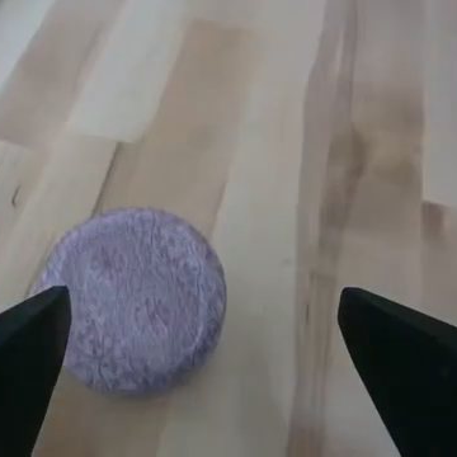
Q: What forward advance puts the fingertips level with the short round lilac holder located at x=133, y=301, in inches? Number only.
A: 0.5
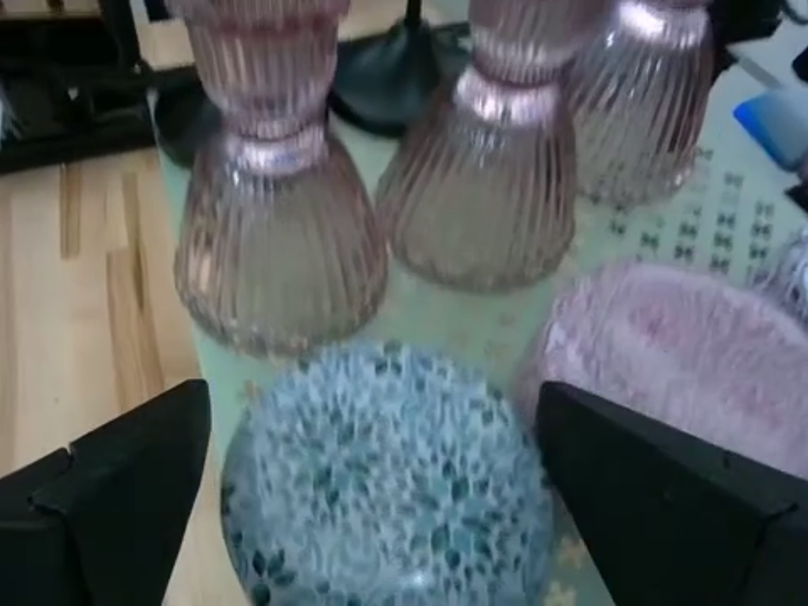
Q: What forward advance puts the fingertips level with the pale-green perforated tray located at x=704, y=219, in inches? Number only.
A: 3.7
